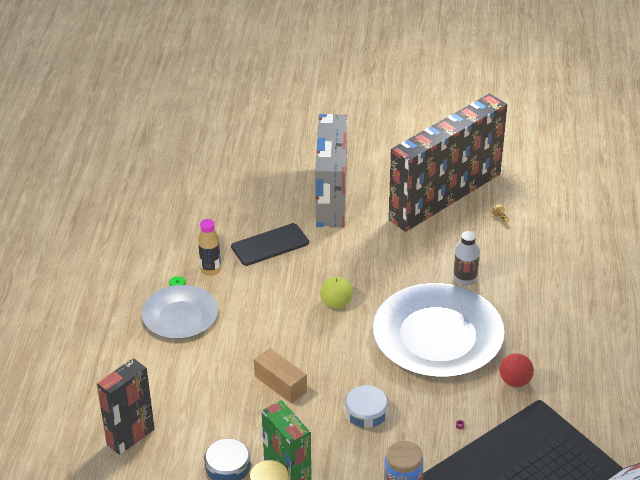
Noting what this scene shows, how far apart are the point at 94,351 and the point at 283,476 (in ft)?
1.898

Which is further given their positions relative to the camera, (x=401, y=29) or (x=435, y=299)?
(x=401, y=29)

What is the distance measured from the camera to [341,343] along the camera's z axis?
2842 mm

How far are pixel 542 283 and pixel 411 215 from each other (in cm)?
32.5

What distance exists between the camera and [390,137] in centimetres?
335.5

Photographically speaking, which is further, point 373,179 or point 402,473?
point 373,179

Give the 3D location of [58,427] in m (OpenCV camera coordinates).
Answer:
(-0.500, 0.358, 2.680)

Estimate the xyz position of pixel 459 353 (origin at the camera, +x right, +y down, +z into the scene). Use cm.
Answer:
(28.0, 22.8, 281.3)

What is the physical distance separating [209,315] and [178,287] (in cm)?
10.6

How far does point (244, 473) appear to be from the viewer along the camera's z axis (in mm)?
2574

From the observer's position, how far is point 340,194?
119.96 inches

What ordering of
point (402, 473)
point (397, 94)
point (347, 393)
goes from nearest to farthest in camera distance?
1. point (402, 473)
2. point (347, 393)
3. point (397, 94)

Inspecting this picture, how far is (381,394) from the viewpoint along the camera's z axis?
269.0 centimetres

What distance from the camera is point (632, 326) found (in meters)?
2.873

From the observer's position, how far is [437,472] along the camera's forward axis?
2576 millimetres

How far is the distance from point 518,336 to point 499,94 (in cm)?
84.3

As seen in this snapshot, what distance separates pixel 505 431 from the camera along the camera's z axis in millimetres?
2649

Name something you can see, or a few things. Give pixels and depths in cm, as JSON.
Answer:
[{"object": "plate", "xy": [438, 329], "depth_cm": 286.4}, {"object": "block", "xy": [280, 375], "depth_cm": 270.9}]
